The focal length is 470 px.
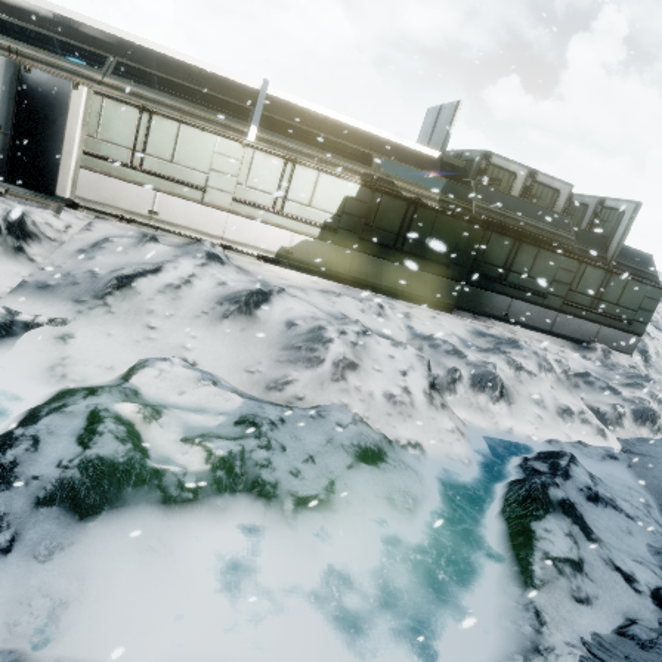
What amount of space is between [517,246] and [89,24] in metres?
13.8

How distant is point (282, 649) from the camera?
416 centimetres

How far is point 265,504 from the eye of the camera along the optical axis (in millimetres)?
5437

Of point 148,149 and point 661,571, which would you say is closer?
point 661,571

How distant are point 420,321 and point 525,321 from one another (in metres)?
4.52

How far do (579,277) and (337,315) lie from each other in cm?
900

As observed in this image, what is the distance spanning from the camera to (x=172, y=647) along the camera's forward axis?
12.8 ft

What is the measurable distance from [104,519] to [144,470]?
60cm

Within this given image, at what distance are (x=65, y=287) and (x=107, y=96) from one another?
544cm

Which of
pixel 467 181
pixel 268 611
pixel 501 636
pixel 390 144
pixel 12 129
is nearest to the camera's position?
pixel 268 611

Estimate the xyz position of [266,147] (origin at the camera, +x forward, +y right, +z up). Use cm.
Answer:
(1238, -167, 487)

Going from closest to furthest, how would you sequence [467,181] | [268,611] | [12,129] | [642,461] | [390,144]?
[268,611], [642,461], [12,129], [467,181], [390,144]

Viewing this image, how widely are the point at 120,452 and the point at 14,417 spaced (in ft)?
5.39

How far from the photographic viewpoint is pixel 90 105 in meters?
11.2

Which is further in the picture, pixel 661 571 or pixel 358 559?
pixel 661 571

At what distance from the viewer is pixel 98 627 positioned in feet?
12.5

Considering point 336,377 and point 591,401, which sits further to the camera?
point 591,401

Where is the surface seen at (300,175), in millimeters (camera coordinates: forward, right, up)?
(12479, -780, 4165)

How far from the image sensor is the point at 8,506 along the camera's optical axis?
168 inches

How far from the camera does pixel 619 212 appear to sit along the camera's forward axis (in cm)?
1533

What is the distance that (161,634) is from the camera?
3.96 metres

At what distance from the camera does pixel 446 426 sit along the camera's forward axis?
8.56m

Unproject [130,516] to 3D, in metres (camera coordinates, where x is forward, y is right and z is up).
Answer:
(4.73, -1.93, -1.79)
